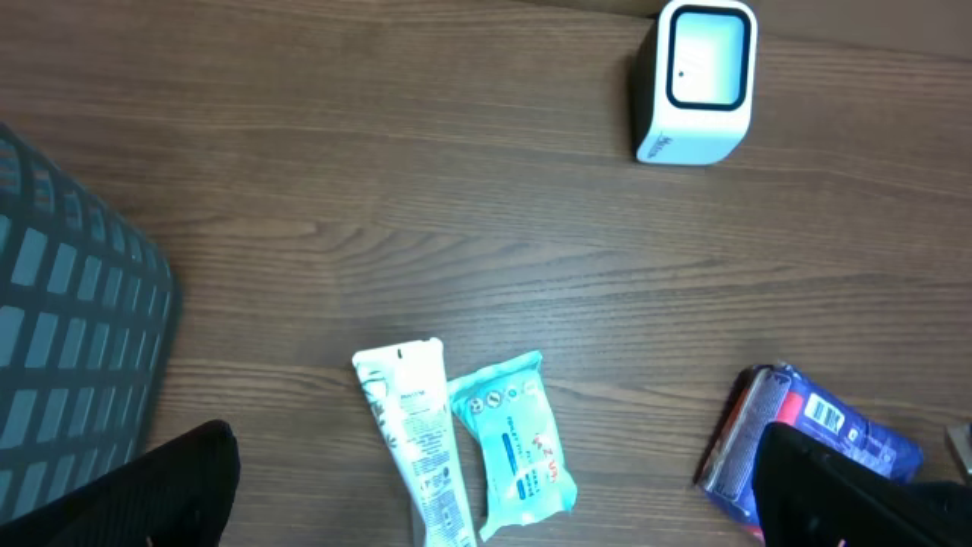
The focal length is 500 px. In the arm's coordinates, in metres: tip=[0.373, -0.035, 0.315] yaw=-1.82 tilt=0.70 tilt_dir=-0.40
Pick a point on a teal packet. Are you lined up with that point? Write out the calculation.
Teal packet: at (501, 404)
Going straight down, the gripper lands at: (439, 407)
Gap right in the picture ≈ 0.049 m
Gap up in the picture ≈ 0.002 m
Picture right, in the arm's axes = (cos(yaw), sin(yaw)) = (cos(-1.82), sin(-1.82)) = (-0.247, -0.969)
Picture up, in the arm's axes = (-sin(yaw), cos(yaw)) = (0.969, -0.247)
Move = gap right * picture right + gap up * picture up = 0.049 * (-0.247, -0.969) + 0.002 * (0.969, -0.247) = (-0.010, -0.048) m
Target = tip + move = (0.373, -0.035) + (-0.010, -0.048) = (0.363, -0.083) m
Length of the move = sqrt((-0.010)^2 + (-0.048)^2) = 0.049 m
Lined up (within 0.02 m)? 0.049 >= 0.02, so no
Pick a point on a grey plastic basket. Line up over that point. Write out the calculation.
Grey plastic basket: at (88, 289)
Going straight down, the gripper lands at: (439, 407)
Gap right in the picture ≈ -0.196 m
Gap up in the picture ≈ 0.064 m
Picture right, in the arm's axes = (cos(yaw), sin(yaw)) = (cos(-1.82), sin(-1.82)) = (-0.247, -0.969)
Picture up, in the arm's axes = (-sin(yaw), cos(yaw)) = (0.969, -0.247)
Move = gap right * picture right + gap up * picture up = -0.196 * (-0.247, -0.969) + 0.064 * (0.969, -0.247) = (0.110, 0.174) m
Target = tip + move = (0.373, -0.035) + (0.110, 0.174) = (0.483, 0.139) m
Length of the move = sqrt(0.110^2 + 0.174^2) = 0.206 m
Lined up before moving (within 0.02 m)? 0.206 >= 0.02, so no
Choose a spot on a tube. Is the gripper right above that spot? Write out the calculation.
Tube: at (400, 369)
Going straight down, the gripper lands at: (439, 407)
Gap right in the picture ≈ -0.031 m
Gap up in the picture ≈ 0.028 m
Picture right, in the arm's axes = (cos(yaw), sin(yaw)) = (cos(-1.82), sin(-1.82)) = (-0.247, -0.969)
Picture up, in the arm's axes = (-sin(yaw), cos(yaw)) = (0.969, -0.247)
Move = gap right * picture right + gap up * picture up = -0.031 * (-0.247, -0.969) + 0.028 * (0.969, -0.247) = (0.035, 0.023) m
Target = tip + move = (0.373, -0.035) + (0.035, 0.023) = (0.408, -0.012) m
Length of the move = sqrt(0.035^2 + 0.023^2) = 0.042 m
Lined up (within 0.02 m)? 0.042 >= 0.02, so no
